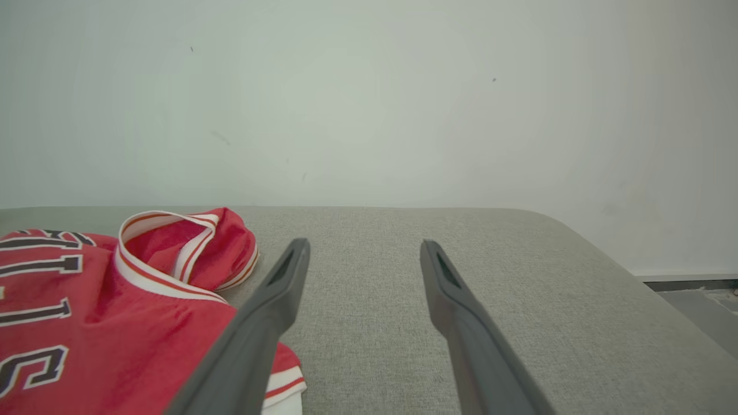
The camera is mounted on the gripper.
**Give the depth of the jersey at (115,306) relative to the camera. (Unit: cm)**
18.7

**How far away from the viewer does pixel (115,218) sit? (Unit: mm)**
435

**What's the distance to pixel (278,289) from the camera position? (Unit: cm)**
8.7

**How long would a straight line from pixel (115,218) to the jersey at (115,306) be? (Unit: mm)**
342

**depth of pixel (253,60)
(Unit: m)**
0.530

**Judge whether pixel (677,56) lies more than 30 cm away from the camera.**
yes

